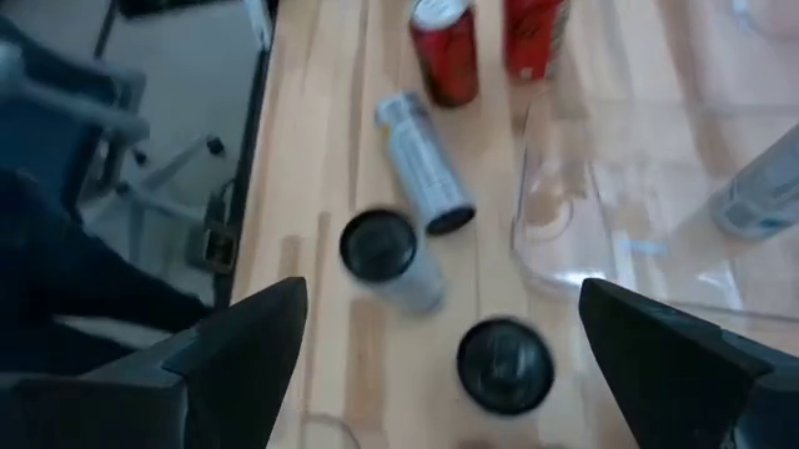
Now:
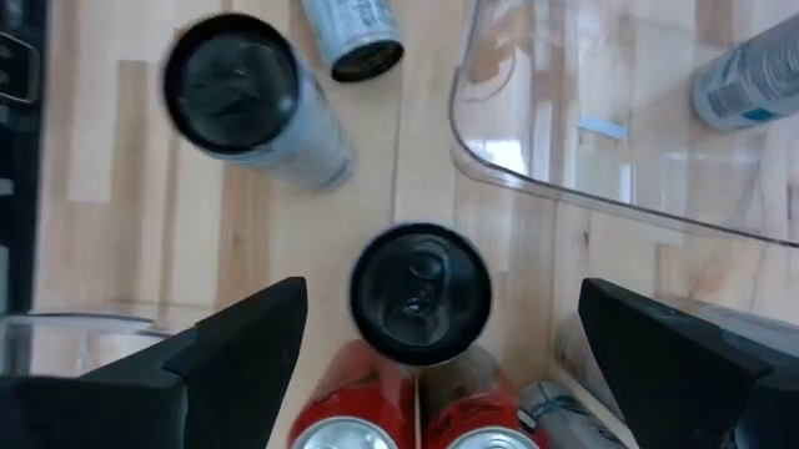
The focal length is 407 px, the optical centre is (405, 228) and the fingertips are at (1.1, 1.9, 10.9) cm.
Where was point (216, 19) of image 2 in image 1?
[369, 210]
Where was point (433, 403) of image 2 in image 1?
out of view
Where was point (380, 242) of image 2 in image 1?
[468, 336]
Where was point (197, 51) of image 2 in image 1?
[359, 227]
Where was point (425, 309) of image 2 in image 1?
[507, 376]
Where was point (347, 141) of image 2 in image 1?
[442, 274]
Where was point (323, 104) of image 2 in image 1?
[427, 251]
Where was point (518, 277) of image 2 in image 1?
[592, 378]
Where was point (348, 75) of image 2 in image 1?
[438, 230]
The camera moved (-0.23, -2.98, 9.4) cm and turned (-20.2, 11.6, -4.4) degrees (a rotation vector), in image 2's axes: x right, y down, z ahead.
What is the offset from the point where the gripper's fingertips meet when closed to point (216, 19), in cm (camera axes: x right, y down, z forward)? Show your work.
Same point in image 1: (369, 210)
Lens distortion: small
Without the rotation = (369, 210) rotated by (20.2, -11.6, 4.4) degrees = (283, 46)
Parallax in x = 283 - 216 = 67 px
Pixels from centre = 283 - 405 = -122 px
Depth = (focal length * move right - pixels from centre * move ahead) / parallax = (407 * (-0.23) - (-122) * 9.4) / 67 = (-93.61 - (-1146.8)) / 67 = 1053.19 / 67 = 15.7 cm
Right of the camera = (x - centre x) * depth / focal length = (216 - 405) * 15.7 / 407 = -7.3 cm
Down from the camera = (y - centre y) * depth / focal length = (19 - 228) * 15.7 / 407 = -8.1 cm
Offset = (right, down, depth) - fingertips = (-7.3, -8.1, 15.7) - (1.1, 1.9, 10.9) = (-8.4, -10.0, 4.8) cm
Between the fingers? no
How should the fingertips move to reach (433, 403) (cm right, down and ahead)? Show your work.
Same point in image 1: out of view, so can't triangulate
Estimated depth: about 22.3 cm
Right of the camera = (x - centre x) * depth / focal length = (433 - 405) * 22.3 / 407 = 1.5 cm
Down from the camera = (y - centre y) * depth / focal length = (403 - 228) * 22.3 / 407 = 9.6 cm
Offset = (right, down, depth) - fingertips = (1.5, 9.6, 22.3) - (1.1, 1.9, 10.9) = (0.4, 7.7, 11.4) cm
Between the fingers? no
